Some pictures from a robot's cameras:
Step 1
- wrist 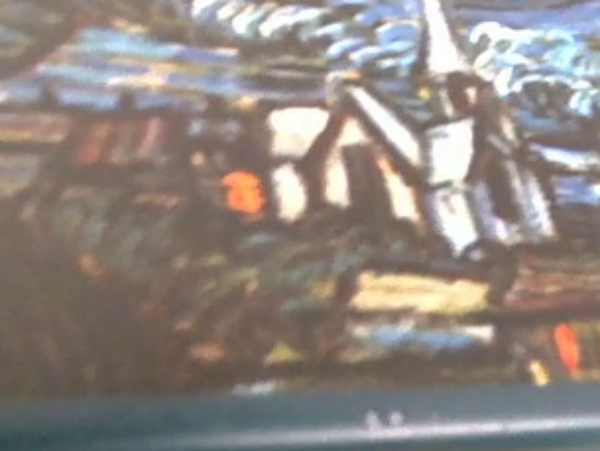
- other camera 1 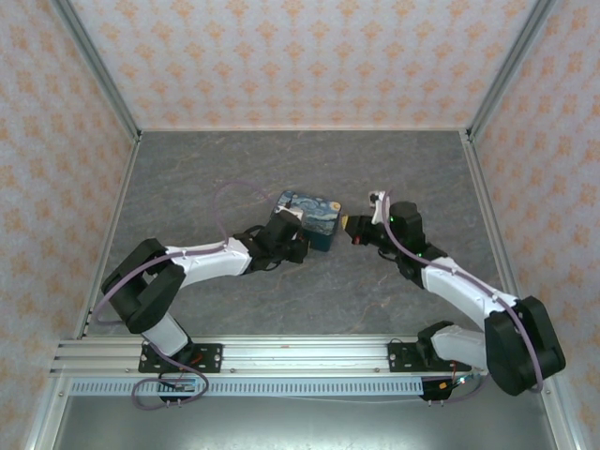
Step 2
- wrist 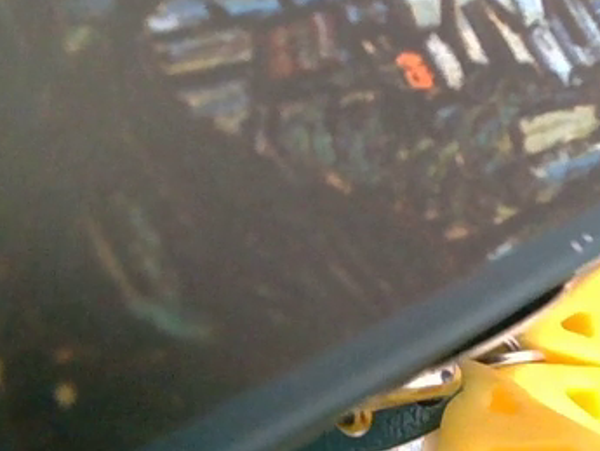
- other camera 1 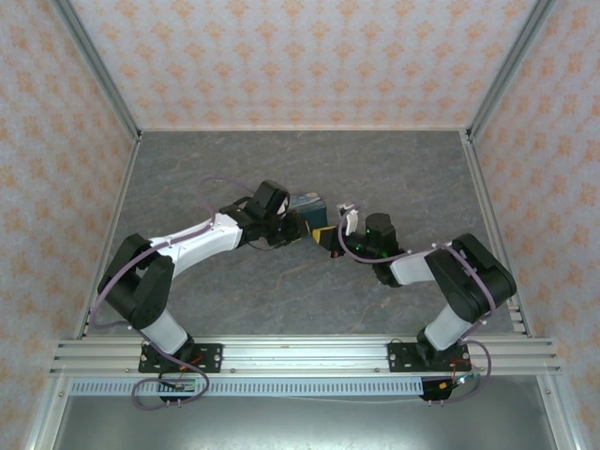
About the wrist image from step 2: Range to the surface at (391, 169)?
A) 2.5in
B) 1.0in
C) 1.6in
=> A
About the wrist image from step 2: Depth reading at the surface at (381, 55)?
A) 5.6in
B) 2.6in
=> B
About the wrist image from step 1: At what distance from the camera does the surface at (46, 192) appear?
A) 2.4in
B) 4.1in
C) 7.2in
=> A
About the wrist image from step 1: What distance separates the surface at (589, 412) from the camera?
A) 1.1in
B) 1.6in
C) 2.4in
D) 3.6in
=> C
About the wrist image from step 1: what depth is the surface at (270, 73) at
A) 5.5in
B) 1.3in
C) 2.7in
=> C
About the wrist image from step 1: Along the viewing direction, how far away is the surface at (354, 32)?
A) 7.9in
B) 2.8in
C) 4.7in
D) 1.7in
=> B
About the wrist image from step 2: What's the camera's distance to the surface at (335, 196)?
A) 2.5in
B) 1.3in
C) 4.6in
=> A
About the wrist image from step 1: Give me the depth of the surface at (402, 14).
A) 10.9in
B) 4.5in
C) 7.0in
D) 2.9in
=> D
